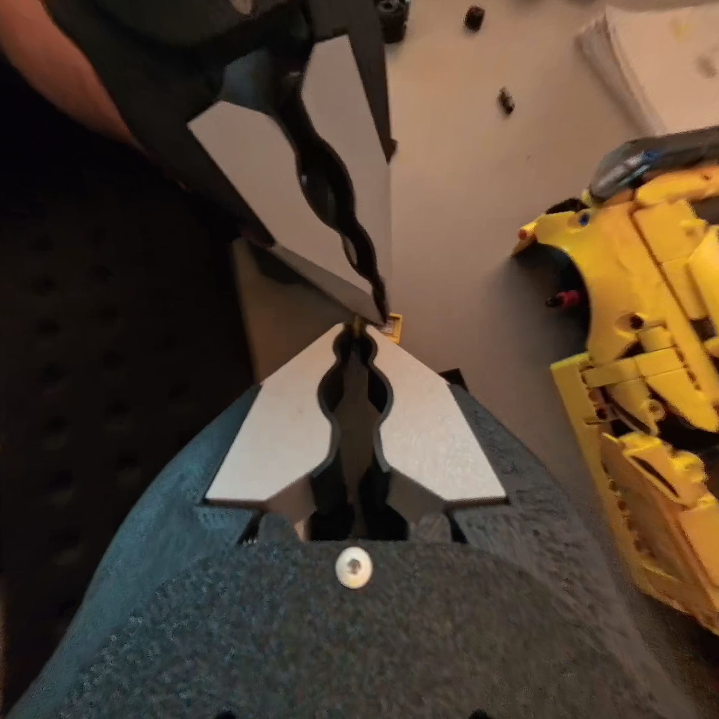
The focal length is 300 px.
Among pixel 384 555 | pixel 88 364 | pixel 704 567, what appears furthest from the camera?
pixel 88 364

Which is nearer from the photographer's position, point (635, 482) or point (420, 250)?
point (635, 482)

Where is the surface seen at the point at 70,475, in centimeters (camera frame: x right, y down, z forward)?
(-11.1, 4.4, 11.6)

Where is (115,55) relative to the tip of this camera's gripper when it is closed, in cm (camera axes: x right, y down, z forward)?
(-6.4, -6.6, -7.2)

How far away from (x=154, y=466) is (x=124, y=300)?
0.075 meters

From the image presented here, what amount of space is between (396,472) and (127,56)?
129 mm

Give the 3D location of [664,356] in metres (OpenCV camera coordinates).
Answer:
(0.110, -0.001, 0.109)

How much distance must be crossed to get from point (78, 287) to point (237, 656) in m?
0.162

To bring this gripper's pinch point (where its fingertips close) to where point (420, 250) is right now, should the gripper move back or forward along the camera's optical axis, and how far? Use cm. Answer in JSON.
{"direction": "forward", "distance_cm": 2.0}

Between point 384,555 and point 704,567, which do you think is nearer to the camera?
point 384,555

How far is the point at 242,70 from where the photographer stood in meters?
0.105

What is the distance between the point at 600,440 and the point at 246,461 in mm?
149

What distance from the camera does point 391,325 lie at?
158 millimetres

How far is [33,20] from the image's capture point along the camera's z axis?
9.9 cm

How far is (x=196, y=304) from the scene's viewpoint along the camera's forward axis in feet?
0.456

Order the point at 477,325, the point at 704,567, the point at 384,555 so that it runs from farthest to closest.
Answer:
1. the point at 477,325
2. the point at 704,567
3. the point at 384,555

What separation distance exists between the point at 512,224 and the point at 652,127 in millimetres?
124

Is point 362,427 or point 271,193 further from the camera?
point 362,427

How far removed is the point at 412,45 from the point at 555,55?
0.103 meters

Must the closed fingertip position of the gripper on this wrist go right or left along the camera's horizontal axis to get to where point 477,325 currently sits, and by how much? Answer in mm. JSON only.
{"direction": "right", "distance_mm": 64}

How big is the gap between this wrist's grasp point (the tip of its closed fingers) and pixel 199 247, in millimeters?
88

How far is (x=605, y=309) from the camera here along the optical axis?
0.399 feet

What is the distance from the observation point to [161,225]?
147mm

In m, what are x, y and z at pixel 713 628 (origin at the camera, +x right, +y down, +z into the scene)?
(0.122, 0.093, 0.104)

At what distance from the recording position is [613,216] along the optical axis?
0.408 ft

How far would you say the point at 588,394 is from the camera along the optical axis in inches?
5.47

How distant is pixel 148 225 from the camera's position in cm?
14.6
